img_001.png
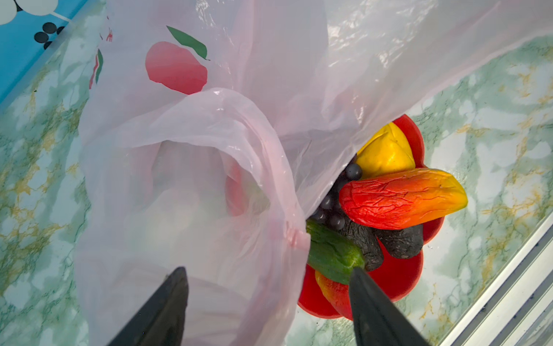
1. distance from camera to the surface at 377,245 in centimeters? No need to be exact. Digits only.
30
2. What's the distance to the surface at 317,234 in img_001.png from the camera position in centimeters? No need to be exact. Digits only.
27
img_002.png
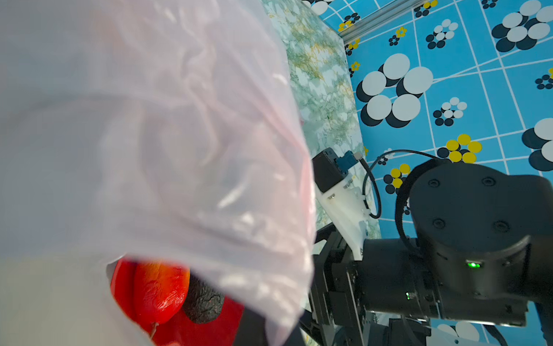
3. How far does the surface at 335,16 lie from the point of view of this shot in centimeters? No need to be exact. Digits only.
76
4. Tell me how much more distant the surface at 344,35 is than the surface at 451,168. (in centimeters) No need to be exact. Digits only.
68
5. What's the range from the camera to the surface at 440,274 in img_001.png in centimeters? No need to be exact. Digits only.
35
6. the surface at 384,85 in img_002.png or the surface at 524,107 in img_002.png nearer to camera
surface at 524,107 in img_002.png
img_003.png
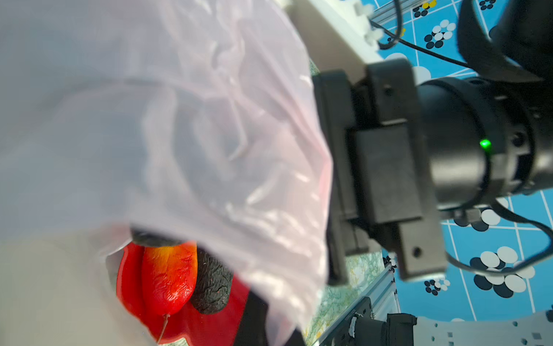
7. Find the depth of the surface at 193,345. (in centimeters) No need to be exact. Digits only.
23
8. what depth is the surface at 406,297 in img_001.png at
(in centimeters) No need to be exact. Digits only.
35
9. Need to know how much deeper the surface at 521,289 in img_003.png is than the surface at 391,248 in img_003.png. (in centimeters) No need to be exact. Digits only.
55
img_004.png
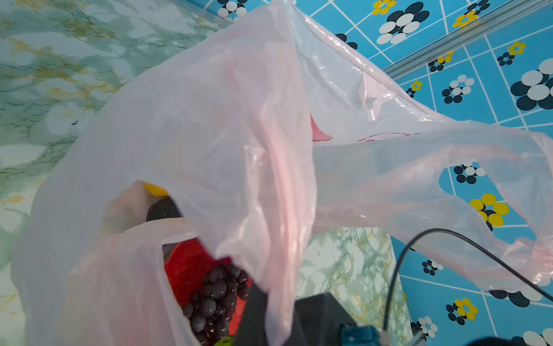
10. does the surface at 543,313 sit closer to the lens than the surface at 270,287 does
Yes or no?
No
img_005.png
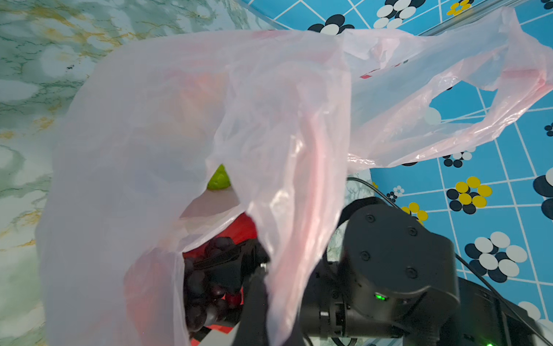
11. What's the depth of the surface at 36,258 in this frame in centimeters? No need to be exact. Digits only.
24
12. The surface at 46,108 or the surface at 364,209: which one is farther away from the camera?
surface at 46,108
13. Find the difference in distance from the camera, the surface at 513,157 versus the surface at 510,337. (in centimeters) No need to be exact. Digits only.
43
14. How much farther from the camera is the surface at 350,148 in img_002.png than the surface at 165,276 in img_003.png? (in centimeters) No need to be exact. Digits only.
51
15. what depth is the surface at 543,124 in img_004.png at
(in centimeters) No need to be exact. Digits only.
60
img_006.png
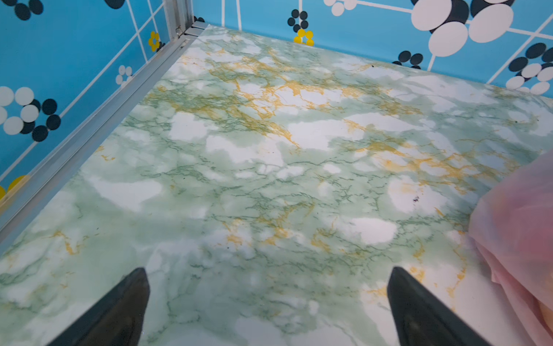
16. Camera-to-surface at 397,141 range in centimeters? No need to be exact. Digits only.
30
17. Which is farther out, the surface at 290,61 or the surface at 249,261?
surface at 290,61
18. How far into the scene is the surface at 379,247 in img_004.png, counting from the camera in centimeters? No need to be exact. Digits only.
74
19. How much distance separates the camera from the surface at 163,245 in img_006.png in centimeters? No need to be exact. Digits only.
19
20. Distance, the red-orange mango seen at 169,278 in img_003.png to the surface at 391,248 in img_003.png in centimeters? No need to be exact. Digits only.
18
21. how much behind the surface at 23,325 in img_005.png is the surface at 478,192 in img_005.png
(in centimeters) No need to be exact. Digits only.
47
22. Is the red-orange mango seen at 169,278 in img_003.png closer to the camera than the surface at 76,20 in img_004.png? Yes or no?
Yes
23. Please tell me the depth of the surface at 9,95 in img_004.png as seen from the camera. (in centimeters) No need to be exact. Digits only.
25
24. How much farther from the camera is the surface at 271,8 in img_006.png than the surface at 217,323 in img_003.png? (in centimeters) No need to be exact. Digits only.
15
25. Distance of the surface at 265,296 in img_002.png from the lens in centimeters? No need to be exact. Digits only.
9
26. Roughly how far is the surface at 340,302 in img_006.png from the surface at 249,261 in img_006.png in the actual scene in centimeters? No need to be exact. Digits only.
7
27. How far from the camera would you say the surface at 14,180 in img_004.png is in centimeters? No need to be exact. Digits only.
25
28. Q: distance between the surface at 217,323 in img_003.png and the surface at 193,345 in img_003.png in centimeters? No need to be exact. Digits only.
4
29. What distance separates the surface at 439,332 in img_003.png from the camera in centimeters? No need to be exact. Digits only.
43
